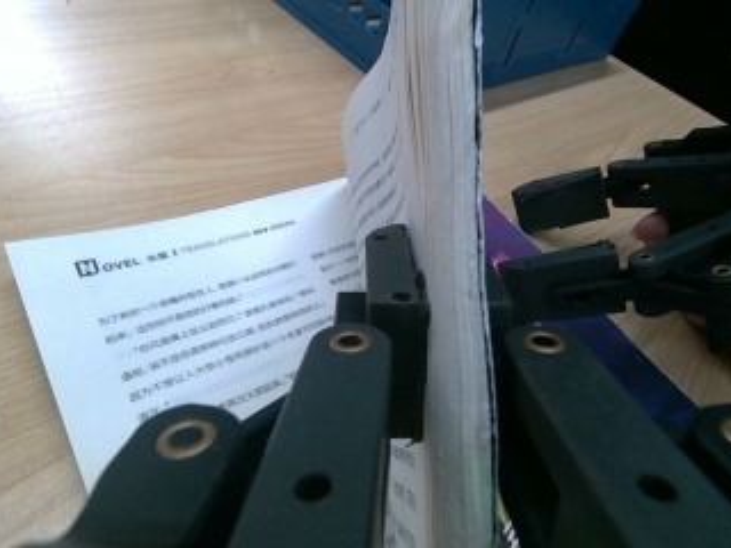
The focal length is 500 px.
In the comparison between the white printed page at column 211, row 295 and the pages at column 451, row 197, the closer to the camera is the pages.
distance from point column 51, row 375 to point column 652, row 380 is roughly 20.3 cm
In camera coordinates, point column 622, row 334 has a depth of 19.5 cm.
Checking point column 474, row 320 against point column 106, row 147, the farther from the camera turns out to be point column 106, row 147.
